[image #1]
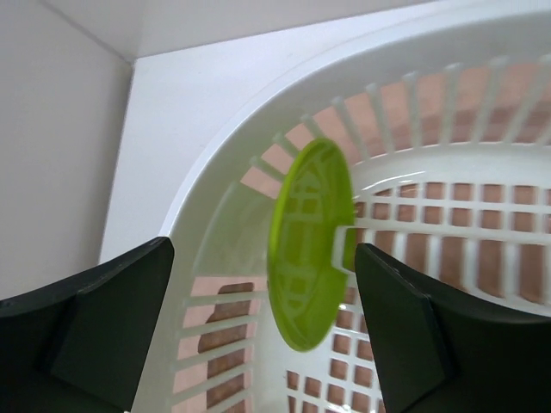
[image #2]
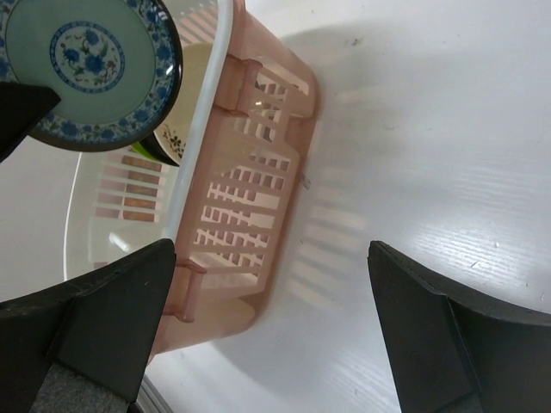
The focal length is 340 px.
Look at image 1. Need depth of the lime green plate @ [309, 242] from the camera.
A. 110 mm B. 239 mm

B

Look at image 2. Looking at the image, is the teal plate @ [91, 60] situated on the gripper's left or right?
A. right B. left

B

